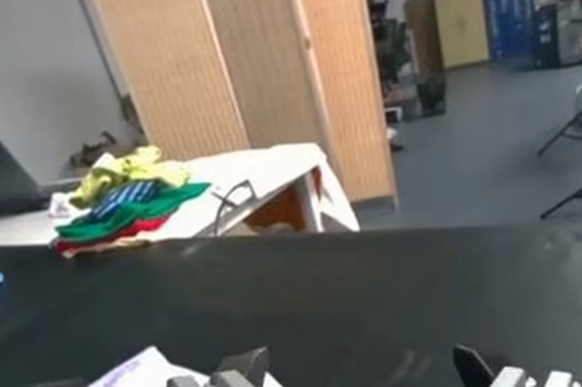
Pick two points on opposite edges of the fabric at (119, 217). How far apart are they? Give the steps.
Real size ≈ 31.6 cm
Edge pixels: (61, 239), (207, 185)
Apparent size = sqrt((207 - 61)^2 + (239 - 185)^2) = 156 px
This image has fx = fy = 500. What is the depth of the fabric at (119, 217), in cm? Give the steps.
Distance = focal length * real size / apparent size = 500 * 31.6 / 156 = 101.3 cm
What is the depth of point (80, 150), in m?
3.98
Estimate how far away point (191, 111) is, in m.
2.50
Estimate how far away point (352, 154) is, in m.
2.80
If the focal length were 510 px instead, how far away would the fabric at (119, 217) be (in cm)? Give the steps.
Distance = focal length * real size / apparent size = 510 * 31.6 / 156 = 103.3 cm
